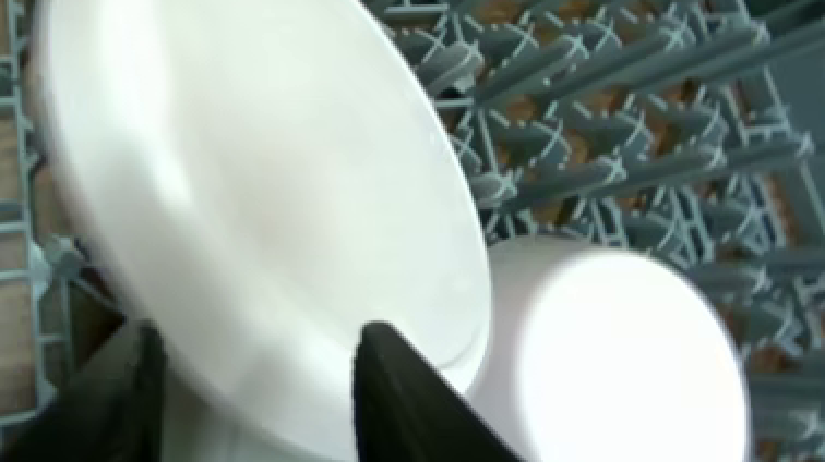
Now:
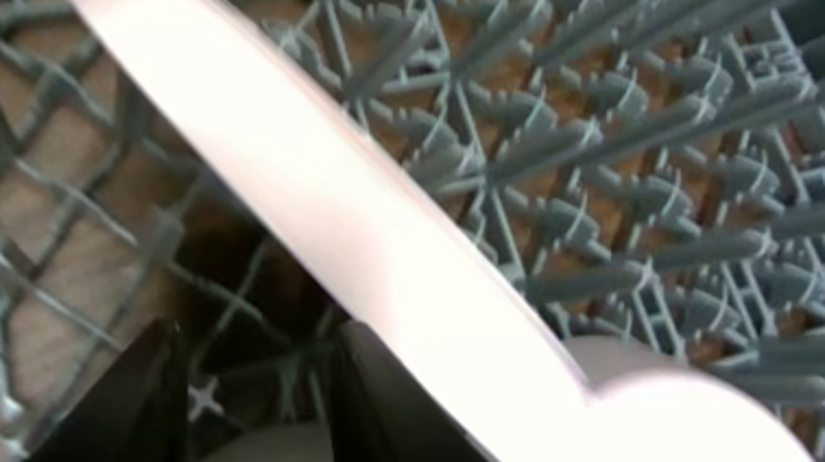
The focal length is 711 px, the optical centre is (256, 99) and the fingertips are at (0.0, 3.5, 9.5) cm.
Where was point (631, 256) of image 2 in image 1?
[598, 162]
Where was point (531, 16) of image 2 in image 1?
out of view
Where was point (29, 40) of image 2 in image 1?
out of view
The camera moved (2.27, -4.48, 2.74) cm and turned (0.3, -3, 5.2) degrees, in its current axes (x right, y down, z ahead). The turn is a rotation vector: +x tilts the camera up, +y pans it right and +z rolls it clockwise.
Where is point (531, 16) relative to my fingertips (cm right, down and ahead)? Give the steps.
Same point in image 1: out of view, so can't triangulate
Depth by eye ~ 27.8 cm
Right of the camera = (x - centre x) * depth / focal length = (531 - 256) * 27.8 / 711 = 10.8 cm
Down from the camera = (y - centre y) * depth / focal length = (16 - 99) * 27.8 / 711 = -3.2 cm
Offset = (right, down, depth) - fingertips = (10.8, -3.2, 27.8) - (0.0, 3.5, 9.5) = (10.8, -6.7, 18.3) cm
Would closing now pinch that exact spot? no
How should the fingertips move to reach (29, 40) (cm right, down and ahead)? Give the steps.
Same point in image 1: out of view, so can't triangulate
Depth by eye ~ 31.9 cm
Right of the camera = (x - centre x) * depth / focal length = (29 - 256) * 31.9 / 711 = -10.2 cm
Down from the camera = (y - centre y) * depth / focal length = (40 - 99) * 31.9 / 711 = -2.6 cm
Offset = (right, down, depth) - fingertips = (-10.2, -2.6, 31.9) - (0.0, 3.5, 9.5) = (-10.2, -6.1, 22.4) cm
Would closing now pinch that exact spot? no
